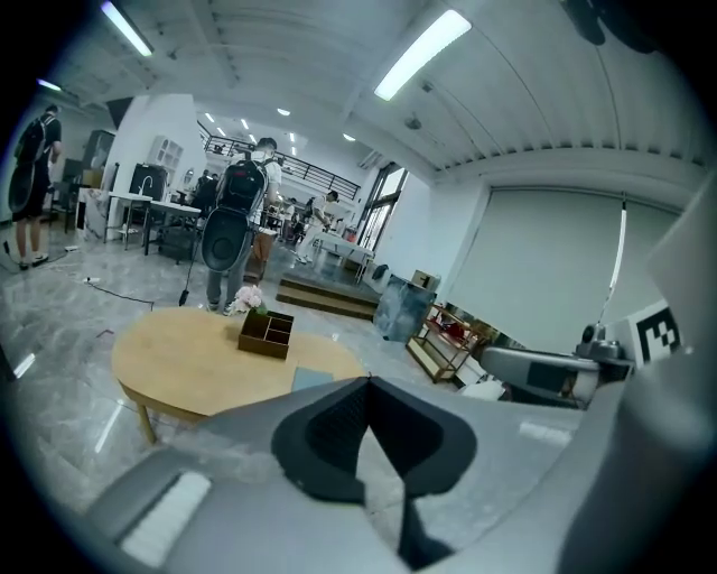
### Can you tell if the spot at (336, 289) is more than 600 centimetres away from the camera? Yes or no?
No

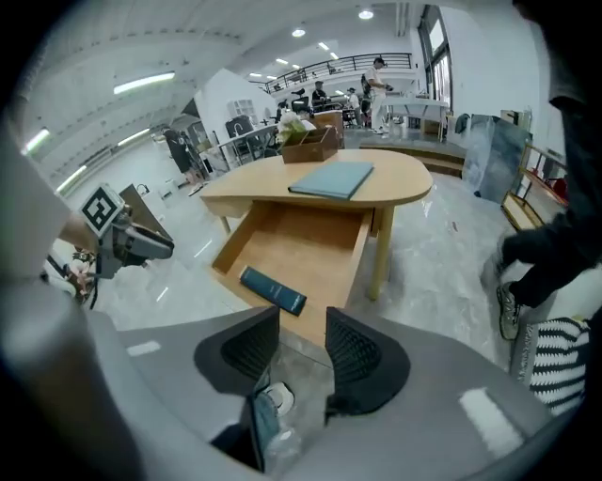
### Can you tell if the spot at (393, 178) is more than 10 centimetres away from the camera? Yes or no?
Yes

